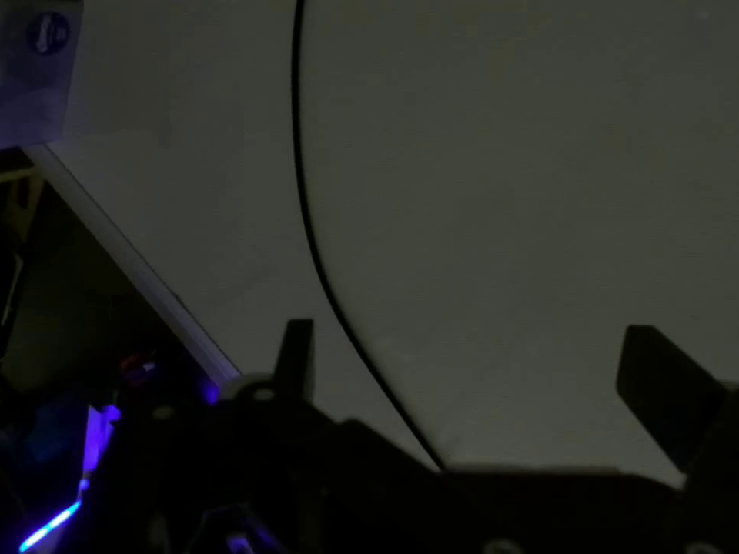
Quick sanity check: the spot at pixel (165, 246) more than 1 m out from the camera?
no
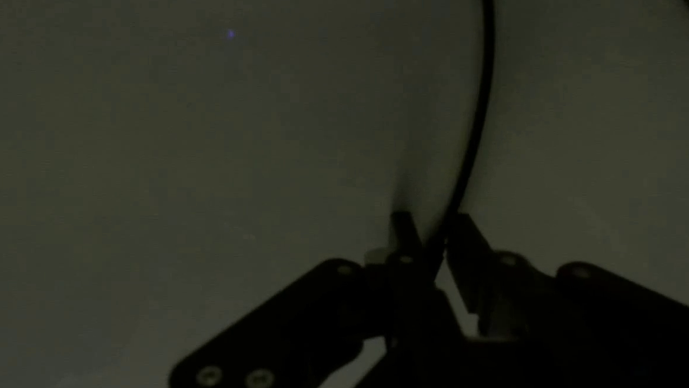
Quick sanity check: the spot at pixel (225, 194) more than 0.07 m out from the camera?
yes
